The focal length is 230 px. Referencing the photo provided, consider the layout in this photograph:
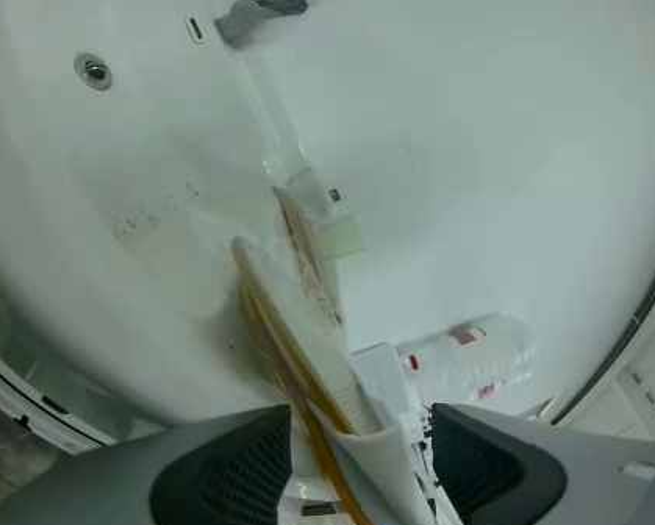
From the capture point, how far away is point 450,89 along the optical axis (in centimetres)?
40.2

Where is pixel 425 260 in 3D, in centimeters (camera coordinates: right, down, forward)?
(27.1, -1.1, 61.7)

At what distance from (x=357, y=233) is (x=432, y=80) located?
356 millimetres

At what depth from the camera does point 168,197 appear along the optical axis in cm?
29.1

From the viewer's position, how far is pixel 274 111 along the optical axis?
424mm

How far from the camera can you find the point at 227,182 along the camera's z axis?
37.8 cm

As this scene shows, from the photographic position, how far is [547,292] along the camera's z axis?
689mm

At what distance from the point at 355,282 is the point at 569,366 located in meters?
1.831

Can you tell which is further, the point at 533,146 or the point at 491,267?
the point at 491,267

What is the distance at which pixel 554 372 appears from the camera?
1.077m

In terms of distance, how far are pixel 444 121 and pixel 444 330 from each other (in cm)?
67.3

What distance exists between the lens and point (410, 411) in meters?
0.555

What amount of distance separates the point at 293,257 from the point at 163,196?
0.194 meters

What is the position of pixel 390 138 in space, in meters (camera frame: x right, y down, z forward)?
(0.124, -0.264, 0.463)

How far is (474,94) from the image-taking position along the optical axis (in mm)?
402

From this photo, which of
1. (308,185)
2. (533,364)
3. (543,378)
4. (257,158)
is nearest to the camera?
(257,158)

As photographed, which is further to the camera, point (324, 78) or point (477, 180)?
point (477, 180)

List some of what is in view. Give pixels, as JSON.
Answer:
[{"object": "slipper", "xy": [329, 400]}]
